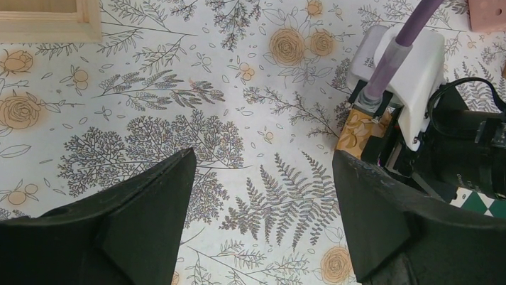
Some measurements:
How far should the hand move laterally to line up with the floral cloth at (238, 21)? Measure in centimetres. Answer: Left by 2.5 centimetres
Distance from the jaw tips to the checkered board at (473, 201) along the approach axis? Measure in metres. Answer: Around 0.089 metres
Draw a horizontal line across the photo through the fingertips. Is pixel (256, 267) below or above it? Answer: Below
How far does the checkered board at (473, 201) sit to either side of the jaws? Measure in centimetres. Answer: Right by 27.5 centimetres
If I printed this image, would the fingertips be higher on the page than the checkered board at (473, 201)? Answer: Yes
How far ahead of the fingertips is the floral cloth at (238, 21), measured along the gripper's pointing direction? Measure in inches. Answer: Around 7.2 inches
